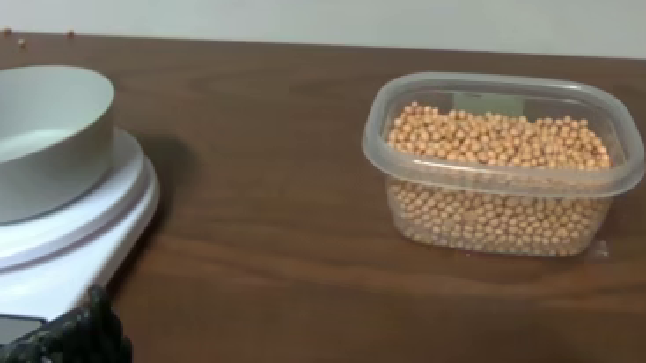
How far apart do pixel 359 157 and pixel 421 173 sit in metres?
0.141

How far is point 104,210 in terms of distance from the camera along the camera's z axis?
0.344 m

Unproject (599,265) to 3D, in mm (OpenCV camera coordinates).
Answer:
(165, 51, 327)

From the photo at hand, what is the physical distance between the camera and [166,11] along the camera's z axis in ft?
2.068

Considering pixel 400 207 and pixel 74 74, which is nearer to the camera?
pixel 400 207

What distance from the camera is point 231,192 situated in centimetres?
41.0

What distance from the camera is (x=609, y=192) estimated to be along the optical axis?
278mm

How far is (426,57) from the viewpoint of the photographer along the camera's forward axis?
0.580 m

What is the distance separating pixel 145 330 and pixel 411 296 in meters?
0.142

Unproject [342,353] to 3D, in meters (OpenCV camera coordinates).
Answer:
(0.011, 0.086, 0.295)

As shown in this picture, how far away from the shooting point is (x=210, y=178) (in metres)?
0.426

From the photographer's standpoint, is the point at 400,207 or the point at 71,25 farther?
the point at 71,25

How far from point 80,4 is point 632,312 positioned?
0.613 m

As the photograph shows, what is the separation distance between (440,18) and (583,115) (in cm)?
25.5

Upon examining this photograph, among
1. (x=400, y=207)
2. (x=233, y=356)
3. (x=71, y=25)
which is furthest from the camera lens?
(x=71, y=25)

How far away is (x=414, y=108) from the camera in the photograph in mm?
378

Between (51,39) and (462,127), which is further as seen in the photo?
(51,39)

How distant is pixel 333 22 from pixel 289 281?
1.138ft

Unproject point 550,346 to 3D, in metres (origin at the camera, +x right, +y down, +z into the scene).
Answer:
(0.116, 0.084, 0.285)

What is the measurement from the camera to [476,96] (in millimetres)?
376

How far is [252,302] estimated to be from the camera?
32.8cm

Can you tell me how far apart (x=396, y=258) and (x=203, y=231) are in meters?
0.125

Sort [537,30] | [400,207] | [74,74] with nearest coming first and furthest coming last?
[400,207] → [74,74] → [537,30]
